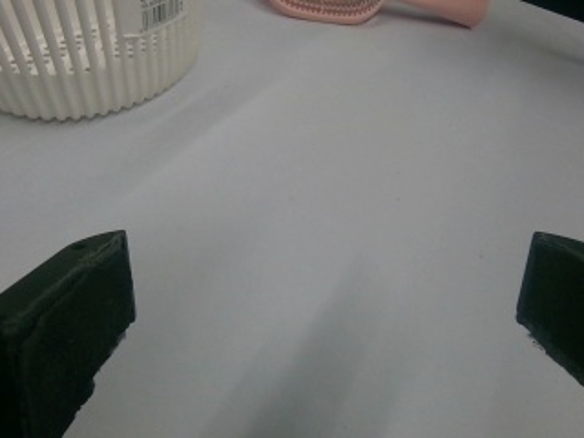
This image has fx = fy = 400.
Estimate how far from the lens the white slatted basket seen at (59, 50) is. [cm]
About 18.7 cm.
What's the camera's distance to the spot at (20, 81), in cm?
About 19.5 cm.
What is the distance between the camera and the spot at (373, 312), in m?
About 0.178 m.
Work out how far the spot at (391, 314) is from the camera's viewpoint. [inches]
About 7.1 in.
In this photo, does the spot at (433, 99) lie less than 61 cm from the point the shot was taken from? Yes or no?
Yes.
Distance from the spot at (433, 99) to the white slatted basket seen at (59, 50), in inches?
About 9.8 in.
